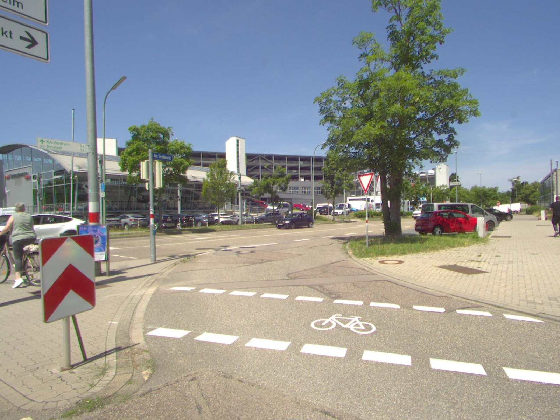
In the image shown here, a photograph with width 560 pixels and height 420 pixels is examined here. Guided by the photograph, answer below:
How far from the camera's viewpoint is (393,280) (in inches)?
319

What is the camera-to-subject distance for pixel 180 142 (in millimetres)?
25554

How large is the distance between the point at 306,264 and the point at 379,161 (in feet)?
23.3

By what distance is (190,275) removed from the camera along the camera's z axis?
882cm

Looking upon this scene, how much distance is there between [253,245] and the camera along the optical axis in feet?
54.8

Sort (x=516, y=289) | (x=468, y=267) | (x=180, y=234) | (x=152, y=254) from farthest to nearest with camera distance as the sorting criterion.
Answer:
(x=180, y=234) → (x=152, y=254) → (x=468, y=267) → (x=516, y=289)

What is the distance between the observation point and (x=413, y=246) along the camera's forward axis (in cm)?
1275

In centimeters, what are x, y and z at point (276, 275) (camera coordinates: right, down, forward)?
(-8, 159, 863)

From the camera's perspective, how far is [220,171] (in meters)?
34.8

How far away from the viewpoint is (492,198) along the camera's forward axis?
66975 mm

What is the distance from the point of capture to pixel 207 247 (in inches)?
616

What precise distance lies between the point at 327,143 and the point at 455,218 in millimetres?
8505

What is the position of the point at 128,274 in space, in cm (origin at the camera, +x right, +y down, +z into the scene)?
(-387, 159, 897)

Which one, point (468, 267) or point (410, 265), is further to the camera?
point (410, 265)

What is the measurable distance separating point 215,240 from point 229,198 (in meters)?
17.1

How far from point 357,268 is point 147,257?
24.6ft

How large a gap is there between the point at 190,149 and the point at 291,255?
15580 mm

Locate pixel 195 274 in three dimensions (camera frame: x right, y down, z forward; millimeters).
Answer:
(-2183, 1594, 8952)

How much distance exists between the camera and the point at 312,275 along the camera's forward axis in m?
8.63

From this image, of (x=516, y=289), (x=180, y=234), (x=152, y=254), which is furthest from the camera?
(x=180, y=234)

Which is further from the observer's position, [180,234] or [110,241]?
[180,234]

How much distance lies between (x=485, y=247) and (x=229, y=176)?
26.9m

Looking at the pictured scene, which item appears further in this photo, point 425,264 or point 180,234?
point 180,234
